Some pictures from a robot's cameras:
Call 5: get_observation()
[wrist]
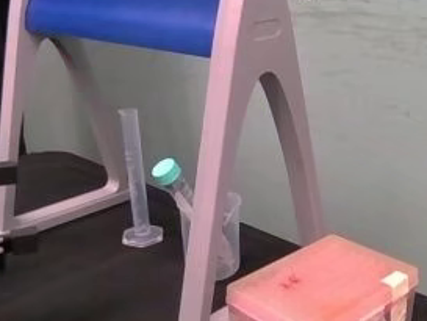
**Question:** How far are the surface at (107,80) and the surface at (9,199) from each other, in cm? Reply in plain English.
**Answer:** Estimated: 68.0 centimetres.

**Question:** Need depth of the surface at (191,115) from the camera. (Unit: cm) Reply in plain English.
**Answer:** Roughly 110.2 centimetres from the viewpoint.

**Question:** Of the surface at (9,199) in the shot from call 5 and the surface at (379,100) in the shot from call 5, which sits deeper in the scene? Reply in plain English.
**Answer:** the surface at (379,100) in the shot from call 5

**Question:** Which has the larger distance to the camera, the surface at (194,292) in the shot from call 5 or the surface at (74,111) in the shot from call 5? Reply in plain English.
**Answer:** The surface at (74,111) in the shot from call 5 is further.

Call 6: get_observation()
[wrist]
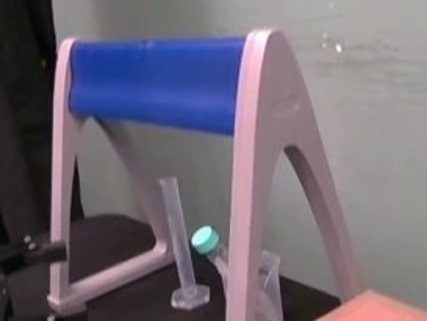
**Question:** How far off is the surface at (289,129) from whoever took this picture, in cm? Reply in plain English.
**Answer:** About 43.4 centimetres from the camera.

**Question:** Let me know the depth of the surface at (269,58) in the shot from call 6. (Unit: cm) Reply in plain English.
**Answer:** I'd say 41.2 centimetres.

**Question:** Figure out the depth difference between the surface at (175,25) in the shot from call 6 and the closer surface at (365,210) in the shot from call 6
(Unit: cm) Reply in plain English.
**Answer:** The gap is 23.4 centimetres.

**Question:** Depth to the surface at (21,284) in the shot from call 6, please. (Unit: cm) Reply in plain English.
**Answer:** 73.8 centimetres or so.

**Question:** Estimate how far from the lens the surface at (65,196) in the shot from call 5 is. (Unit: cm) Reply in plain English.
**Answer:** Close to 73.5 centimetres.

